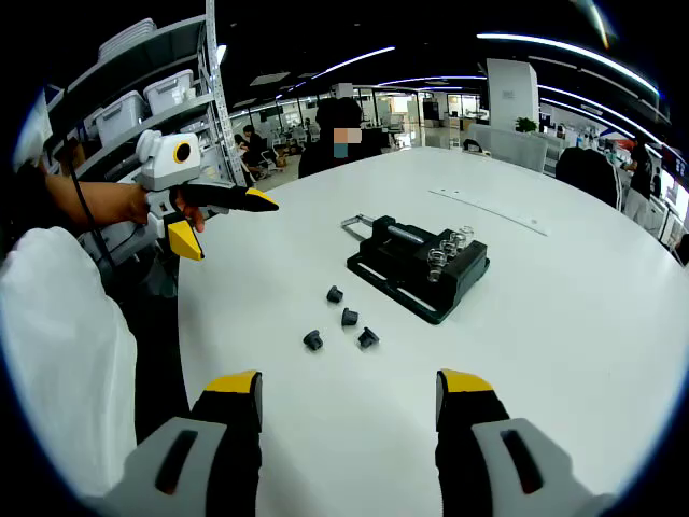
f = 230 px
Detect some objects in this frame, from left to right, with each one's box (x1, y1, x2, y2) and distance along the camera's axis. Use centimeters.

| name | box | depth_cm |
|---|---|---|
| black rubber stopper | [304, 330, 323, 351] | 20.8 |
| black rubber stopper | [326, 285, 343, 304] | 25.5 |
| black rubber stopper | [341, 307, 358, 326] | 22.5 |
| black rubber stopper | [358, 327, 379, 349] | 20.2 |
| thin white strip | [428, 188, 549, 237] | 33.2 |

